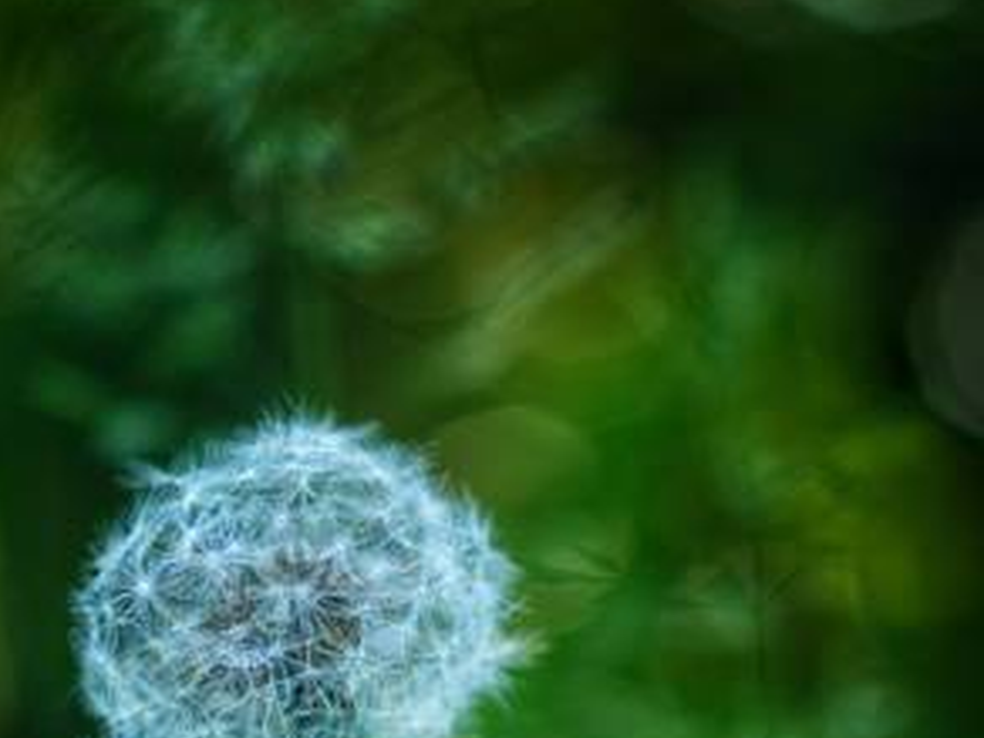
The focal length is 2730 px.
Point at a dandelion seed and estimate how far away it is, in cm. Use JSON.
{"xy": [291, 621], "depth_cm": 28.1}
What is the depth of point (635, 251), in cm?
30.8
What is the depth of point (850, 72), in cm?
30.8
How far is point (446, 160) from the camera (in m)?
0.309
